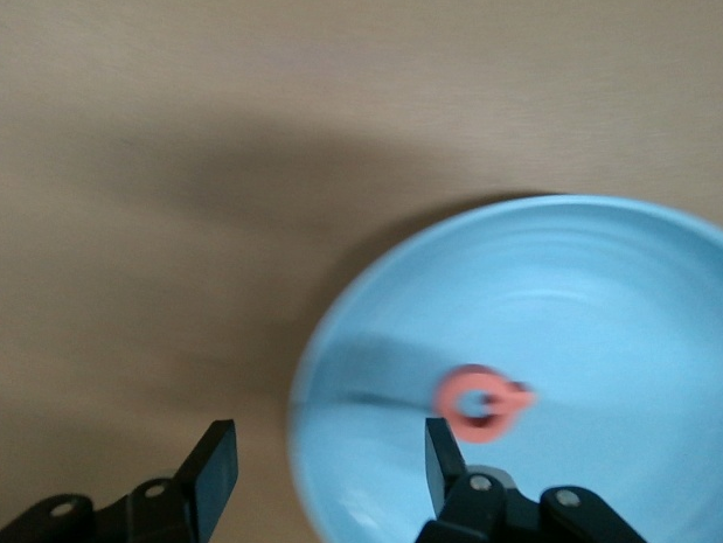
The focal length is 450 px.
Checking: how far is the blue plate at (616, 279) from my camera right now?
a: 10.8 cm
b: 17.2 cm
b
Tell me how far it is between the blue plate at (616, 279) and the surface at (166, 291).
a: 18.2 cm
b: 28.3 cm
a
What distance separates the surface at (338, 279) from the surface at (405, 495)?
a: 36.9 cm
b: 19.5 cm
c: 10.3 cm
c
